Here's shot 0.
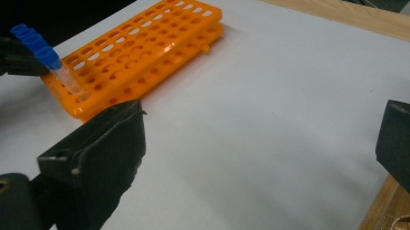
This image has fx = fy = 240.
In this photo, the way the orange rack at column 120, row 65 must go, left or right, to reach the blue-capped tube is left.
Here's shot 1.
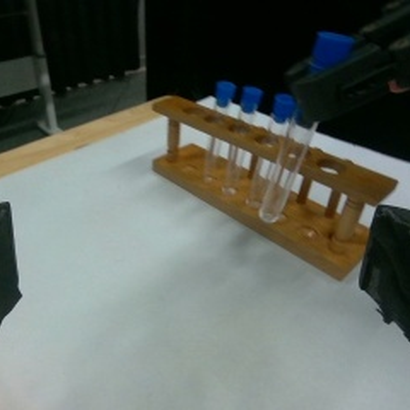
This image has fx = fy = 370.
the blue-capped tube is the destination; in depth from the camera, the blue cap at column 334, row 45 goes farther
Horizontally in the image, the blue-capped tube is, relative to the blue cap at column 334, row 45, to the left.
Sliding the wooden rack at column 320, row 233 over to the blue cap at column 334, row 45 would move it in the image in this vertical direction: up.
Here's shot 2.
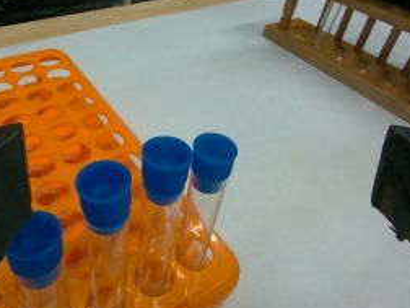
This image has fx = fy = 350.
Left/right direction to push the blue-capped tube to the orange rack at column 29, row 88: left.
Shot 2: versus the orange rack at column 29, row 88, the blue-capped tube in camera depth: closer
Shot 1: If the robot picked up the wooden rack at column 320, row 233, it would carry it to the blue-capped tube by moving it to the left in the frame.
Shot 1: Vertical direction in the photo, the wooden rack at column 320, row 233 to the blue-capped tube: up.
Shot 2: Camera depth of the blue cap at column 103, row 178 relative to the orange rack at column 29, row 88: closer.
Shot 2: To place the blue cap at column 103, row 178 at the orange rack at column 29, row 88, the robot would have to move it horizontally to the left in the image.
